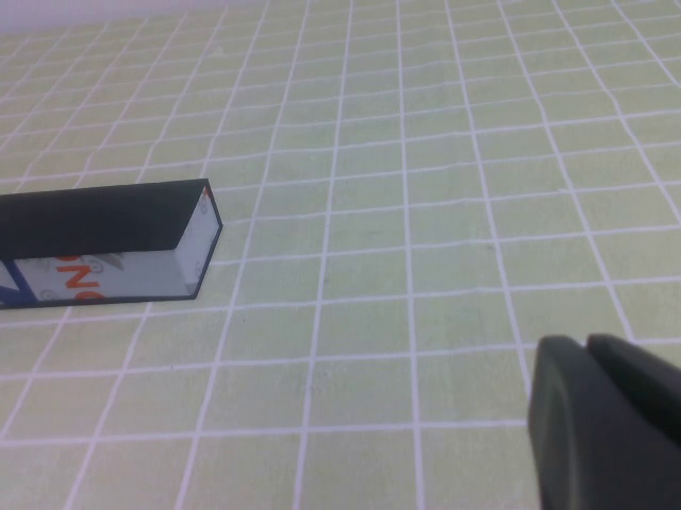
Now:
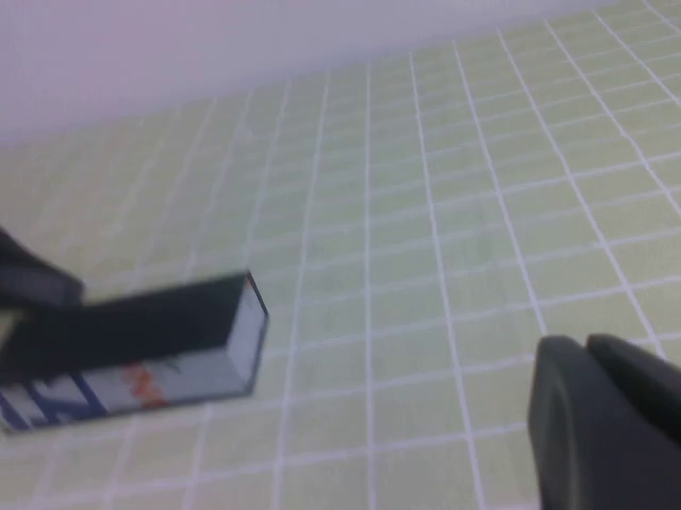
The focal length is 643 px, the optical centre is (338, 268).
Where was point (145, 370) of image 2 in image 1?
[84, 263]
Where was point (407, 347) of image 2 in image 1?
[362, 270]
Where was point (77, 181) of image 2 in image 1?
[31, 77]
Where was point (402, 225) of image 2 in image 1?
[371, 154]
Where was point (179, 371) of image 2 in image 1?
[122, 268]
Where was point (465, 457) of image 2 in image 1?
[409, 377]
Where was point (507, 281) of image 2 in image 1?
[471, 215]
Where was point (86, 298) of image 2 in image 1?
[25, 188]
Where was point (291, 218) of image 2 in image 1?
[256, 135]
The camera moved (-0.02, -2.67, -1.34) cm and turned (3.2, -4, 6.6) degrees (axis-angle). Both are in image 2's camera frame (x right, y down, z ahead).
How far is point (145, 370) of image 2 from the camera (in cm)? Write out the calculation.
Match in image 1: (84, 263)
Lens distortion: small
With the camera's turn undone = (84, 263) rotated by (-3.2, 4, -6.6) degrees = (137, 325)
Disparity in y = 325 − 370 = -45 px
Pixels from centre = 325 − 268 = 57 px
Depth = (focal length × move down − pixels from centre × move ahead) / disparity = (643 × (-2.67) − 57 × (-1.34)) / (-45) = (-1716.81 − (-76.38)) / (-45) = -1640.43 / (-45) = 36.5 cm
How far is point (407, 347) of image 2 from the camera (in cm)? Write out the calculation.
Match in image 1: (362, 270)
Lens distortion: small
With the camera's turn undone = (362, 270) rotated by (-3.2, 4, -6.6) degrees = (409, 301)
Disparity in y = 301 − 347 = -46 px
Pixels from centre = 301 − 268 = 33 px
Depth = (focal length × move down − pixels from centre × move ahead) / disparity = (643 × (-2.67) − 33 × (-1.34)) / (-46) = (-1716.81 − (-44.22)) / (-46) = -1672.59 / (-46) = 36.4 cm
